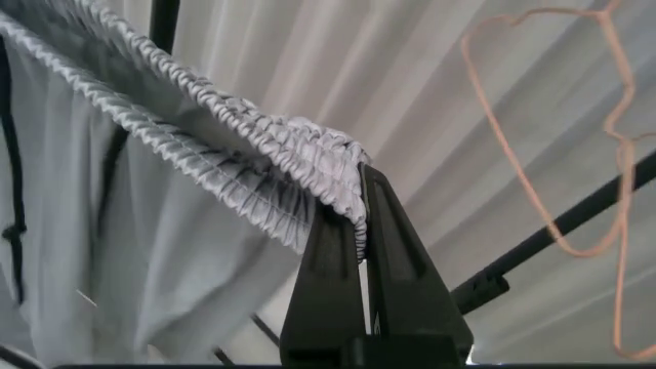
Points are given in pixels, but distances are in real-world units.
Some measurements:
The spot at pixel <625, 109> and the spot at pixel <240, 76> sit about 125.3 centimeters from each other.
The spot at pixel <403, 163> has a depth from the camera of 114.4 centimeters.
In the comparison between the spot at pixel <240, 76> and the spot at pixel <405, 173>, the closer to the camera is the spot at pixel <405, 173>.
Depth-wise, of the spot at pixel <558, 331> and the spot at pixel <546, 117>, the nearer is the spot at pixel <546, 117>.
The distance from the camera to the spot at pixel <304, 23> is 113.2 centimeters.
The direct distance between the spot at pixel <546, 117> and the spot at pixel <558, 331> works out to 71.3 centimeters.
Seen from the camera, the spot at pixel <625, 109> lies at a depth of 80.1 centimeters.
